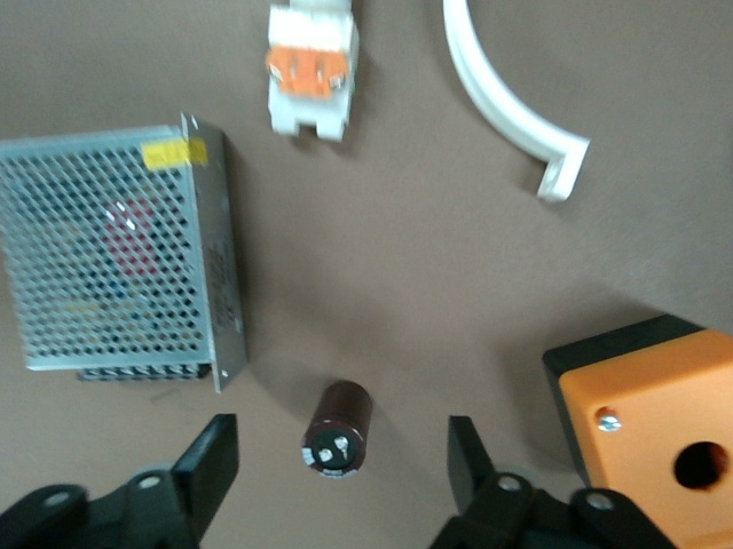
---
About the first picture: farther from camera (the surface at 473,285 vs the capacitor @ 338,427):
The surface at 473,285.
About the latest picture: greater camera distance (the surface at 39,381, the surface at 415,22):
The surface at 39,381.
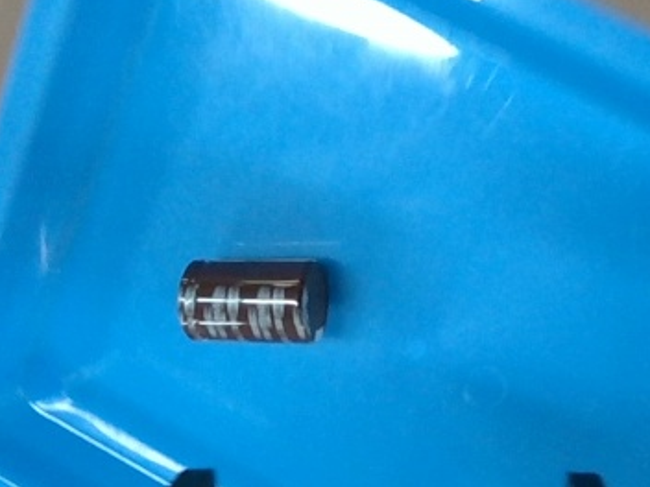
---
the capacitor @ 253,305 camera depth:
0.244 meters.
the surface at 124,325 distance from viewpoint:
0.300 meters.
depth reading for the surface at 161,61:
0.271 meters.
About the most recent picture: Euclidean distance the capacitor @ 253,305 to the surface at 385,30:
0.102 meters.
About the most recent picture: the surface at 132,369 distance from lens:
0.303 meters.
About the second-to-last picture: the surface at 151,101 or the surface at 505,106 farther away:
The surface at 151,101.
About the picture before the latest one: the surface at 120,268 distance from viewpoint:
0.202 meters.
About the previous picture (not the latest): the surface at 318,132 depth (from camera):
0.202 meters.
